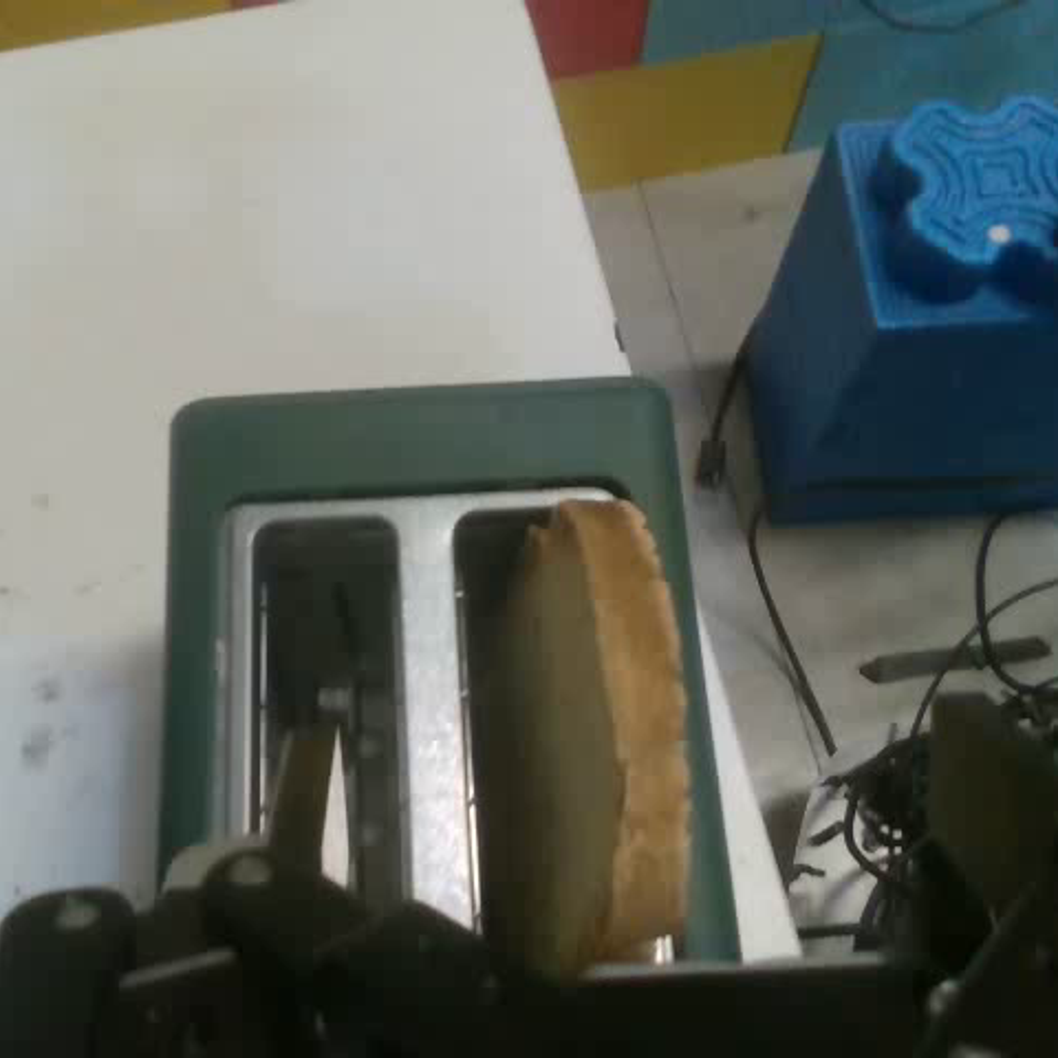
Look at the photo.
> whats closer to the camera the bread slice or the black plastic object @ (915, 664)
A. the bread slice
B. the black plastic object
A. the bread slice
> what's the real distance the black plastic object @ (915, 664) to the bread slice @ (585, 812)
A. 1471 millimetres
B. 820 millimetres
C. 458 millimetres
B. 820 millimetres
